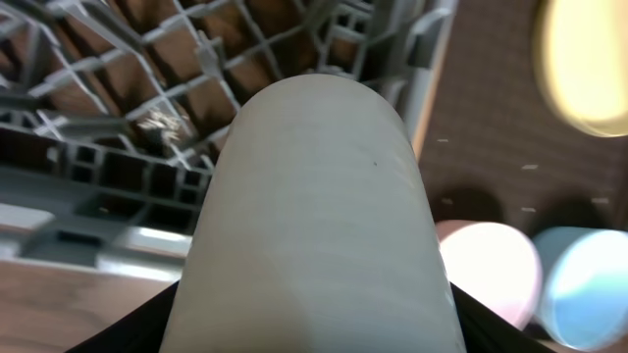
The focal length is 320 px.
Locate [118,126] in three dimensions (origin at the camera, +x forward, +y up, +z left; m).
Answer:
(0.206, 0.033, 0.129)

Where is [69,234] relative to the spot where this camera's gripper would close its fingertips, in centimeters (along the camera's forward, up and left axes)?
(5.6, 0.6, 11.8)

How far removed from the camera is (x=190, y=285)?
6.7 cm

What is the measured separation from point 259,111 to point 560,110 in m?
0.332

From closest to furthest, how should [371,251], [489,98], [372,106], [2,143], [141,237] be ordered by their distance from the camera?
1. [371,251]
2. [372,106]
3. [141,237]
4. [2,143]
5. [489,98]

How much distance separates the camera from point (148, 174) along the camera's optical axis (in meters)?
0.218

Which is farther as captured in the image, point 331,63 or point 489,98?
point 489,98

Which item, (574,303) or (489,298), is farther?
(574,303)

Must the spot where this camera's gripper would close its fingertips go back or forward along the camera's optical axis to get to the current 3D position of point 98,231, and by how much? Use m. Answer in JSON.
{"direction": "forward", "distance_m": 0.066}

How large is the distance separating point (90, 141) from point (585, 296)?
482 mm

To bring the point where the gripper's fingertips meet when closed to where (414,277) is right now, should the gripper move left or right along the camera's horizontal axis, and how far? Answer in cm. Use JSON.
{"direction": "right", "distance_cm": 2.1}

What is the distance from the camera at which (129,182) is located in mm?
218

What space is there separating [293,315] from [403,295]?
0.071ft

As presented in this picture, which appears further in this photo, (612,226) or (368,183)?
(612,226)

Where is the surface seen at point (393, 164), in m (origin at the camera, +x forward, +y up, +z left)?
(0.084, 0.003, -0.020)

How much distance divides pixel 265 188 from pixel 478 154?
0.906ft

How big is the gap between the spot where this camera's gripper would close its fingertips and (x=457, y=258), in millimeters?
257

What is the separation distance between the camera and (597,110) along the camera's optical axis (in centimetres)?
32.0

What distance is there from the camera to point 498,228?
26.1 cm

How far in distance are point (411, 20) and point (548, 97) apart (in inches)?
8.18

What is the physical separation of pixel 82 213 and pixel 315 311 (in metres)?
0.174

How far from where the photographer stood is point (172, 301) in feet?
0.237

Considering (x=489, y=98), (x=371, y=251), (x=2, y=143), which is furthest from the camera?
(x=489, y=98)

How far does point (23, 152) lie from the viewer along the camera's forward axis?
19.7cm

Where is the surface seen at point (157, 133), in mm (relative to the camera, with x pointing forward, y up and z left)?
(225, 31, 113)

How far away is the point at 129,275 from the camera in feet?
0.475

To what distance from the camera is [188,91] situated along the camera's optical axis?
223 mm
